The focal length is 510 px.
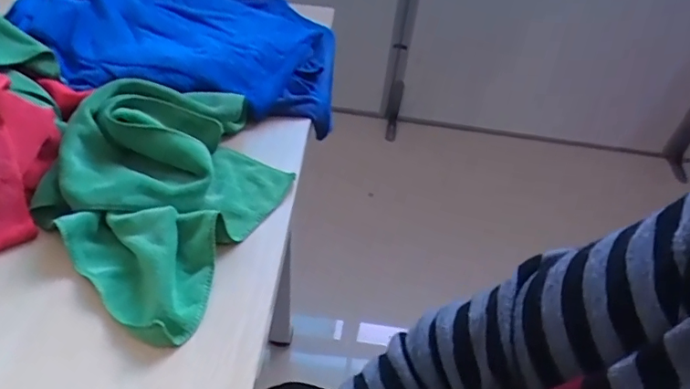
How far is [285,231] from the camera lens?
22.22 inches

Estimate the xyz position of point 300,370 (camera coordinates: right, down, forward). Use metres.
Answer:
(-0.130, 0.514, 1.506)

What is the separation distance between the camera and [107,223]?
1.745ft

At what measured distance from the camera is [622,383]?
0.618 ft

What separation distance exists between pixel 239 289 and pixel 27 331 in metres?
0.185

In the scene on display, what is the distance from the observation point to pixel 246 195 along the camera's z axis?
60.0 cm

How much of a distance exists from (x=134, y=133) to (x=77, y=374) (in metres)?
0.274

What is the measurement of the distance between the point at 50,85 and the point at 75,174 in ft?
0.612

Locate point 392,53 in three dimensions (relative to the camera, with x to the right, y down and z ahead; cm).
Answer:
(23.7, -71.0, 259.2)

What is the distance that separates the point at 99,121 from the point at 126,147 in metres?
0.043

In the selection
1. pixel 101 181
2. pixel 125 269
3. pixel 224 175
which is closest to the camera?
pixel 125 269

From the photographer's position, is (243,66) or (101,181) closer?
(101,181)

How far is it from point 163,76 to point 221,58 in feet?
0.318

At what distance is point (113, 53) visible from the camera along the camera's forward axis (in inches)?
30.27

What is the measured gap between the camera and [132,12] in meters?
0.852

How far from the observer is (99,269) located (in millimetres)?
491

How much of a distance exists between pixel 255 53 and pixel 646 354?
0.700 m

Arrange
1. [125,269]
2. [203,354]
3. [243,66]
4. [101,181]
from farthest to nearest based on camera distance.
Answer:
[243,66] > [101,181] > [125,269] > [203,354]

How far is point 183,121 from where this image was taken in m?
0.639

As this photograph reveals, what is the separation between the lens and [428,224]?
119.3 cm

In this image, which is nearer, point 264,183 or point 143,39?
point 264,183

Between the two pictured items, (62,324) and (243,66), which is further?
(243,66)

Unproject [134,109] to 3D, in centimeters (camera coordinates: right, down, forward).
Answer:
(-25.4, -10.3, 62.2)
